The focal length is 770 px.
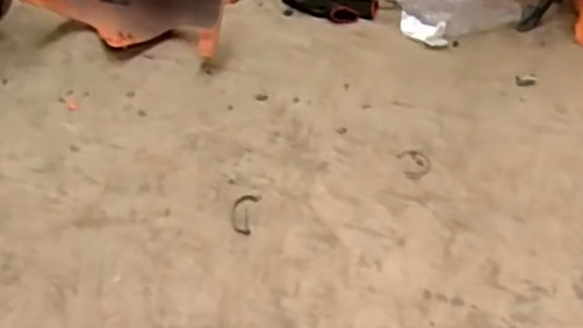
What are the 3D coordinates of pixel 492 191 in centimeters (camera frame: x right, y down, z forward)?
(34.4, 4.7, 135.2)

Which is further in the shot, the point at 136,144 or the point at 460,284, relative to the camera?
the point at 136,144

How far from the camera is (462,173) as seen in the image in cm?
138.5

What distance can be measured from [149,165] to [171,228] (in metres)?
0.153

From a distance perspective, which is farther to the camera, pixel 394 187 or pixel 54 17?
pixel 54 17

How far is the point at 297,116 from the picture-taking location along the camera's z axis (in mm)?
1493

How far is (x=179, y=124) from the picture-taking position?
1.436 metres

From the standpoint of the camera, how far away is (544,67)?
1689 mm

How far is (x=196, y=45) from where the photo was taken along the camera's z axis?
1.644m

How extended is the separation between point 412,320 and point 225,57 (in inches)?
28.91

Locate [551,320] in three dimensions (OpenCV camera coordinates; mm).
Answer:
(366, 222, 1126)

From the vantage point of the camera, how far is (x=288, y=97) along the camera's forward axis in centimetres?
152.7

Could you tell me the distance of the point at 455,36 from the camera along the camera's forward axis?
1.745 m

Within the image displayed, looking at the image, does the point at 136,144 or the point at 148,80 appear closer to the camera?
the point at 136,144

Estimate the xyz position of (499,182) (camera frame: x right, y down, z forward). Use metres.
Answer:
(0.362, 0.032, 1.375)

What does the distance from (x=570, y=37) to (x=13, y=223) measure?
1284 millimetres

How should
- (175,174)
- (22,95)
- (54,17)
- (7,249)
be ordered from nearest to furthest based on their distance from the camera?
(7,249), (175,174), (22,95), (54,17)

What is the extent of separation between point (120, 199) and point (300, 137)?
1.207ft

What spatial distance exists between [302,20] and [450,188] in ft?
2.097

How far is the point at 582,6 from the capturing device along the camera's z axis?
6.159 ft

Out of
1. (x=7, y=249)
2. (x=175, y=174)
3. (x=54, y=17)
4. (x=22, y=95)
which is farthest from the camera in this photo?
(x=54, y=17)

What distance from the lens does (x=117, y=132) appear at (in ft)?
4.597

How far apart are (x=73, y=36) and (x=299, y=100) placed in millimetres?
516
